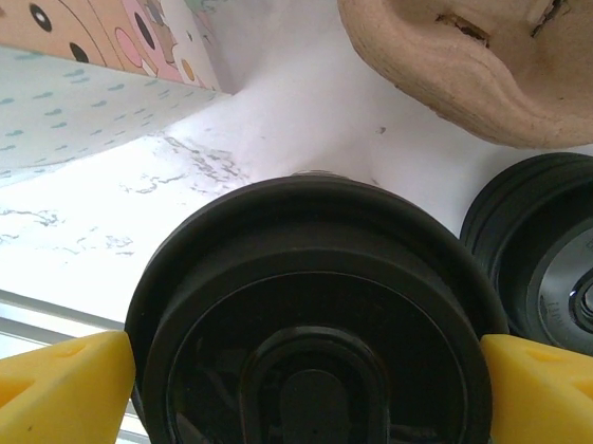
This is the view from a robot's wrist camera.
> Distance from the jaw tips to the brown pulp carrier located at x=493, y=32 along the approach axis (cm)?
8 cm.
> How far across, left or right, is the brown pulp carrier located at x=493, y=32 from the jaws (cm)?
Right: 6 cm.
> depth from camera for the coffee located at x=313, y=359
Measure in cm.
8 cm.
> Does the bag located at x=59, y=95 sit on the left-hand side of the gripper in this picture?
Yes.
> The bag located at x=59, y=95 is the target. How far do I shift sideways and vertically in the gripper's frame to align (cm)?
Left: 4 cm, up: 6 cm.
